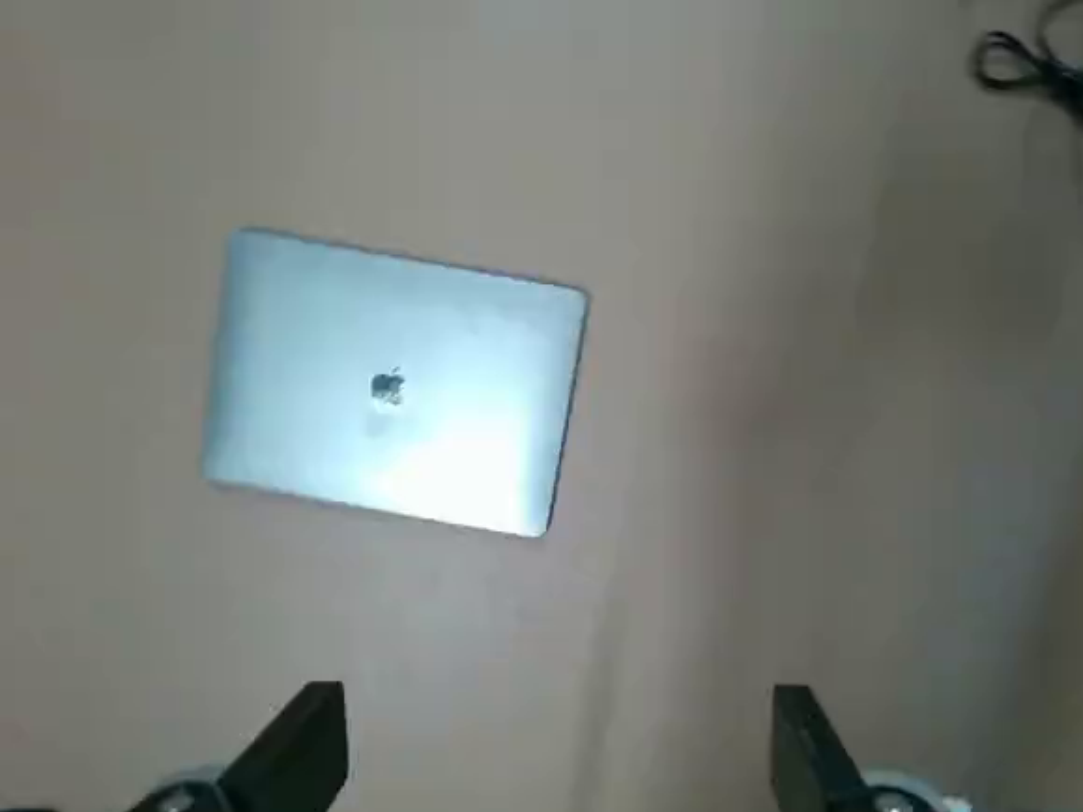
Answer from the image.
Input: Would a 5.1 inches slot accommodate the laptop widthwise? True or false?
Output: false
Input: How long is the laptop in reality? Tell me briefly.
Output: Somewhere around 11.9 inches.
